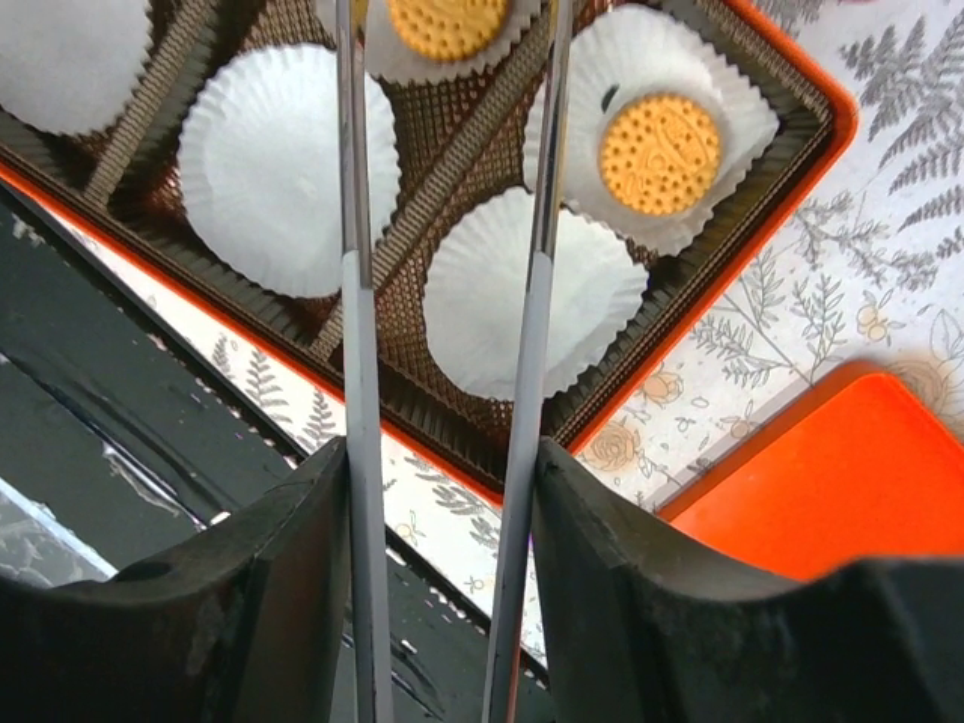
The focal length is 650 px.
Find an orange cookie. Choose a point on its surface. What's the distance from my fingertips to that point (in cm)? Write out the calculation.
Where the fingertips would meet: at (442, 449), depth ≈ 14.9 cm
Orange cookie: at (658, 154), depth ≈ 26.6 cm
Forward = object depth - fingertip depth = 26.6 - 14.9 = 11.7 cm
Right of the fingertips ≈ 8.8 cm
Down from the fingertips ≈ -10.6 cm
Total distance = √(forward² + right² + down²) = √(11.7² + 8.8² + (-10.6)²) = 18.1 cm
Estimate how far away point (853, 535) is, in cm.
33.7
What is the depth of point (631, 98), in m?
0.270
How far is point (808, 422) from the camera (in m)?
0.315
